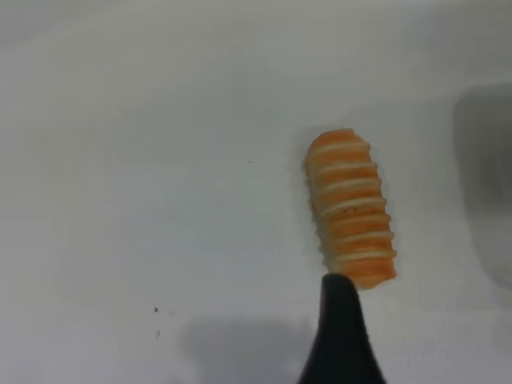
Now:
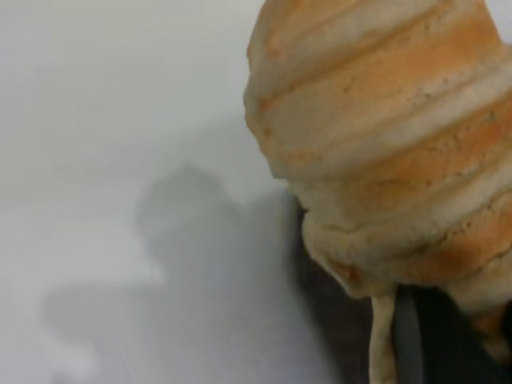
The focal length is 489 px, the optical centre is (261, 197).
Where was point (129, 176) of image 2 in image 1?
[349, 75]
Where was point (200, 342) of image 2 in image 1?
[386, 181]
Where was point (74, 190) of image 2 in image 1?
[316, 80]
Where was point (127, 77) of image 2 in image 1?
[354, 14]
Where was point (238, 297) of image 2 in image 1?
[415, 158]
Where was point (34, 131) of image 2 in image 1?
[296, 44]
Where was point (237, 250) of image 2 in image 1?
[417, 129]
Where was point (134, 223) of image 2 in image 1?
[350, 104]
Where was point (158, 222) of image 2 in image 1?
[366, 105]
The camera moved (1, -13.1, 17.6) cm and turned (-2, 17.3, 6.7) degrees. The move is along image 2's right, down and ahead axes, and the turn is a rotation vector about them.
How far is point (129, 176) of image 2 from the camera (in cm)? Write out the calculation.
In image 1: (349, 75)
Lens distortion: small
Without the rotation = (349, 75) rotated by (2, -17.3, -6.7) degrees = (185, 56)
Parallax in y = 56 − 176 = -120 px
Pixels from centre = 56 − 197 = -141 px
Depth = (focal length × move down − pixels from centre × move ahead) / parallax = (489 × (-13.1) − (-141) × 17.6) / (-120) = (-6405.9 − (-2481.6)) / (-120) = -3924.3 / (-120) = 32.7 cm
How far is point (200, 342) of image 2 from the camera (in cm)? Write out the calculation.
In image 1: (386, 181)
Lens distortion: small
Without the rotation = (386, 181) rotated by (2, -17.3, -6.7) degrees = (233, 159)
Parallax in y = 159 − 342 = -183 px
Pixels from centre = 159 − 197 = -38 px
Depth = (focal length × move down − pixels from centre × move ahead) / parallax = (489 × (-13.1) − (-38) × 17.6) / (-183) = (-6405.9 − (-668.8)) / (-183) = -5737.1 / (-183) = 31.4 cm
